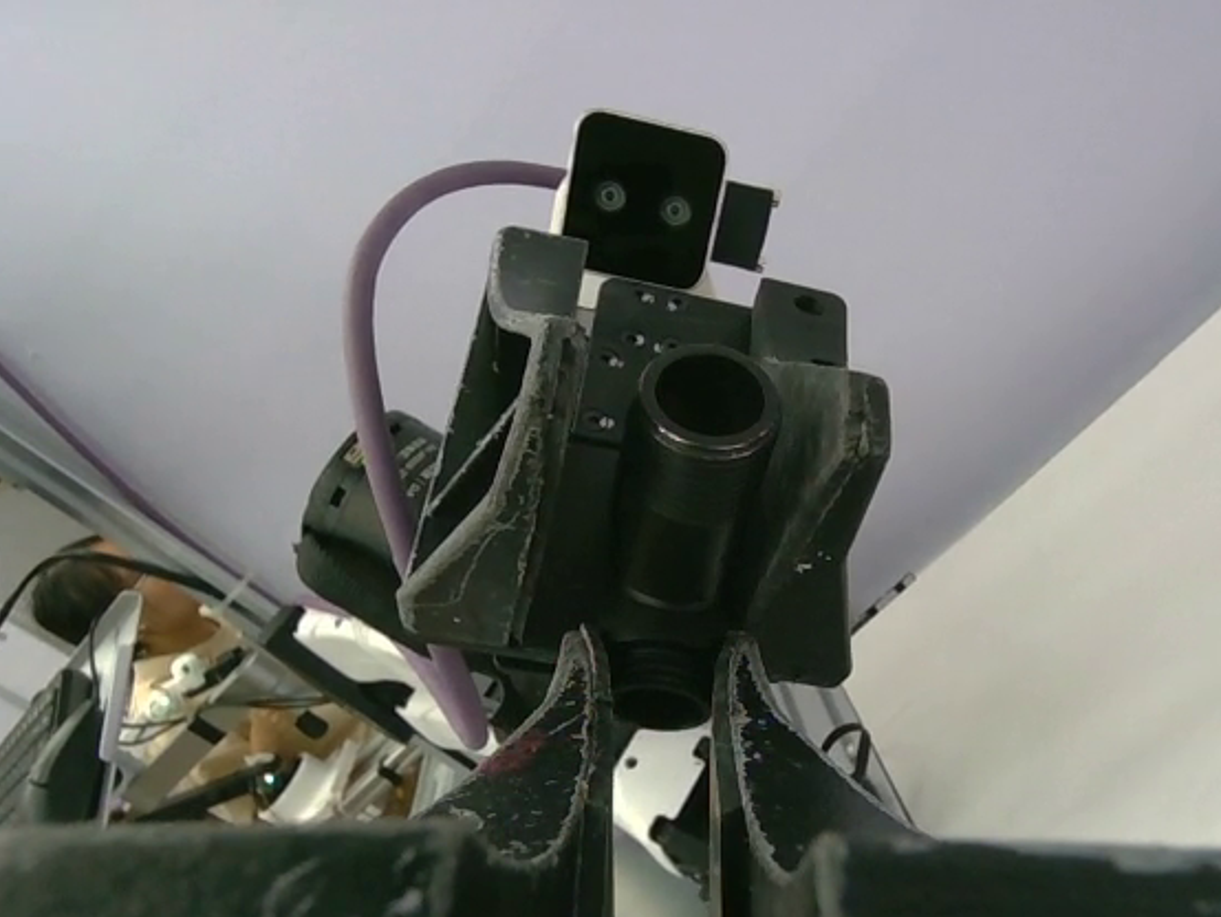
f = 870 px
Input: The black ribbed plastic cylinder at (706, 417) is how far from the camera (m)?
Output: 0.132
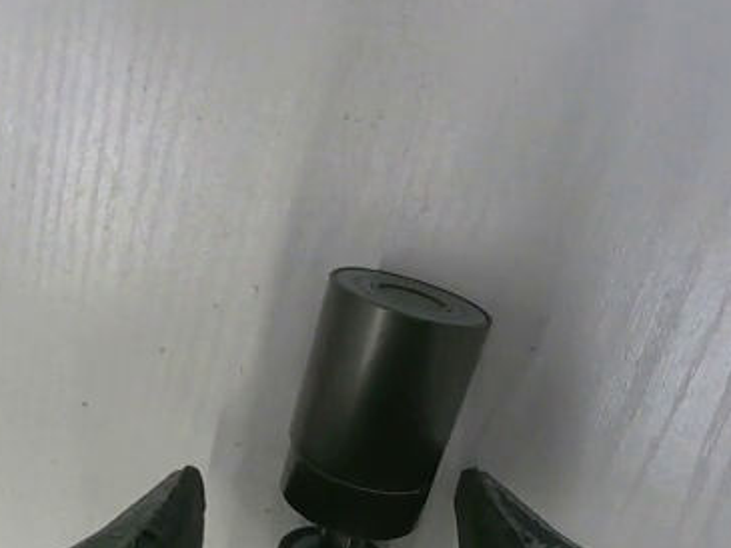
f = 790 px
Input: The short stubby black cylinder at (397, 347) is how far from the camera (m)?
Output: 0.120
